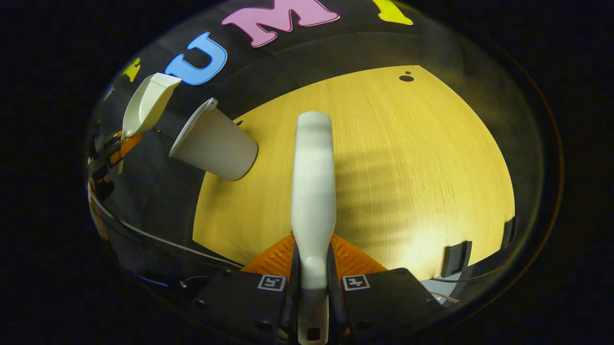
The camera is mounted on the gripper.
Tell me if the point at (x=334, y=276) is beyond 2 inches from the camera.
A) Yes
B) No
A
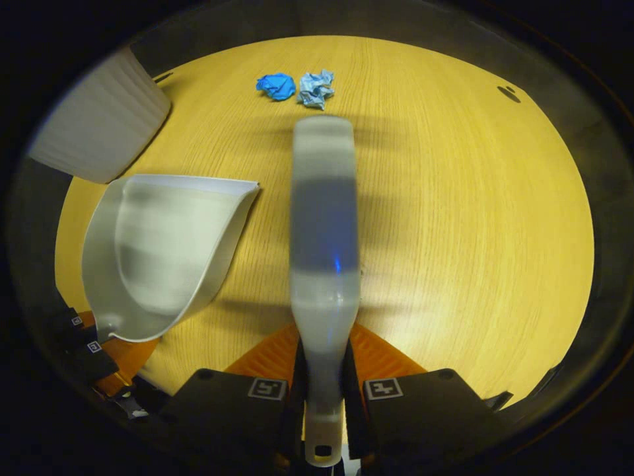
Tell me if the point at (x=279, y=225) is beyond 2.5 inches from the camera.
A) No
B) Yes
B
